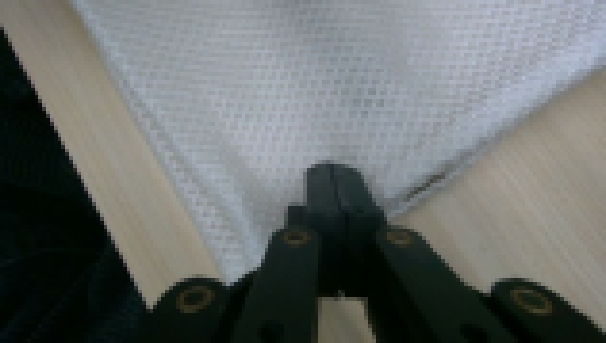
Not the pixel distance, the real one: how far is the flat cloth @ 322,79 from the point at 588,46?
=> 9.6cm
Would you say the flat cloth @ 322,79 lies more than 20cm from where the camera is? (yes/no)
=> No
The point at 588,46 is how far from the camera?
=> 11.1cm
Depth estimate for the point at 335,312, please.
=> 10.9cm
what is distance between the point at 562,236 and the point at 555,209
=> 1.0cm
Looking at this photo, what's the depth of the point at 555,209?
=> 10.9cm
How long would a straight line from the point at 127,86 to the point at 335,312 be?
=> 11.4cm
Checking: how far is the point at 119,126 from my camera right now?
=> 12.5cm
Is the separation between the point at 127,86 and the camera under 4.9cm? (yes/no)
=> No
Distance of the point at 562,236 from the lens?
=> 10.8cm
